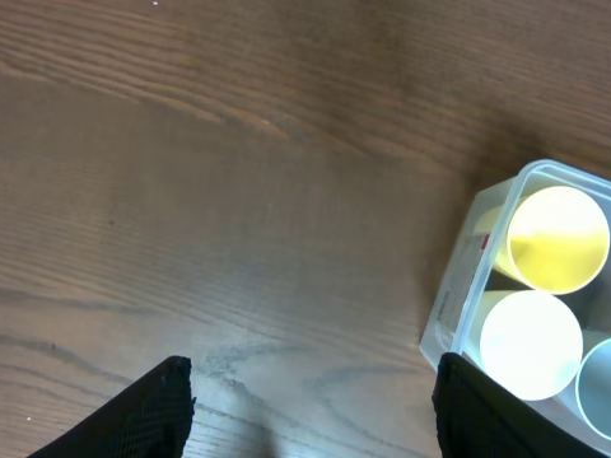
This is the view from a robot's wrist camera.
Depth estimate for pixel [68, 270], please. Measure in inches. It's roughly 14.6 in from the lens.
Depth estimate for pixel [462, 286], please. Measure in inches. It's roughly 12.5 in from the lens.
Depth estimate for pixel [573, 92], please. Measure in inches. It's roughly 15.4 in from the lens.
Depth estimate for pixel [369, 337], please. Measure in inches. It's roughly 15.0 in from the lens.
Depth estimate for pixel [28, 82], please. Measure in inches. It's roughly 14.6 in from the lens.
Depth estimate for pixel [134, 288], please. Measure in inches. It's roughly 14.6 in from the lens.
